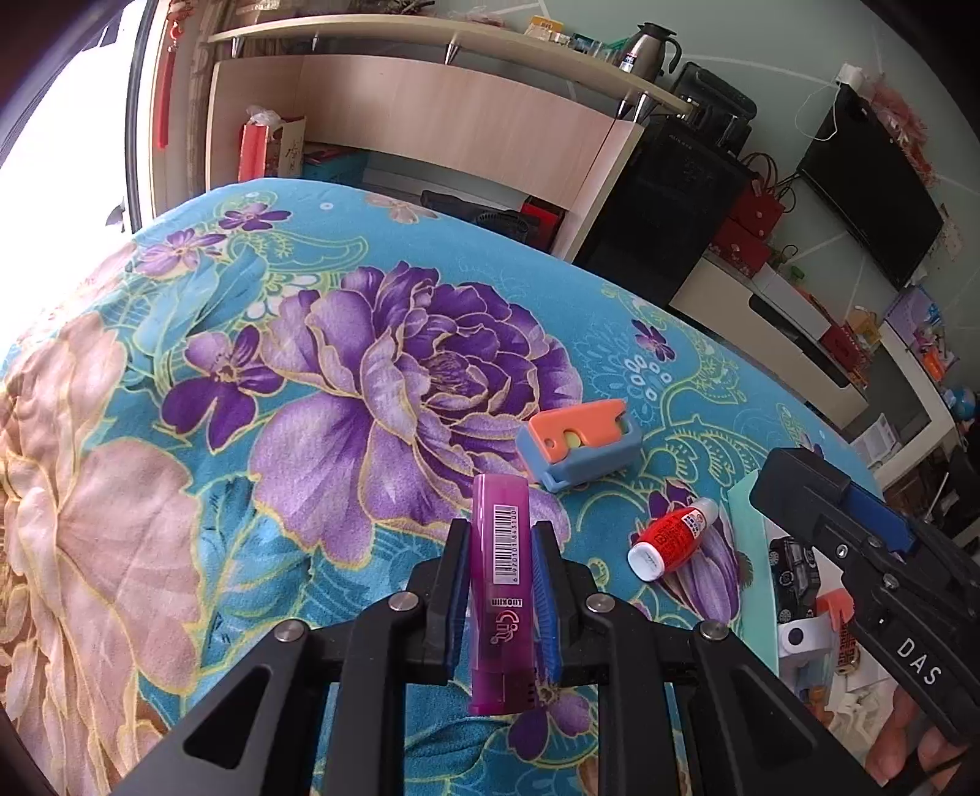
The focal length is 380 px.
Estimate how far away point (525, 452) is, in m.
0.186
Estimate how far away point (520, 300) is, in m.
0.271
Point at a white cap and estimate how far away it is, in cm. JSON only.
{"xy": [644, 559], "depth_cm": 16.6}
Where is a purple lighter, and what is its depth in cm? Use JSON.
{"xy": [501, 620], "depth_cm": 9.9}
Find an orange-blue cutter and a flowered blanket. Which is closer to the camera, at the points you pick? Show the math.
Orange-blue cutter: at (569, 446), depth ≈ 18.2 cm
Flowered blanket: at (260, 416), depth ≈ 14.9 cm
Depths: 14.9 < 18.2
Closer to the camera: flowered blanket
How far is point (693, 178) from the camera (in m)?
0.826
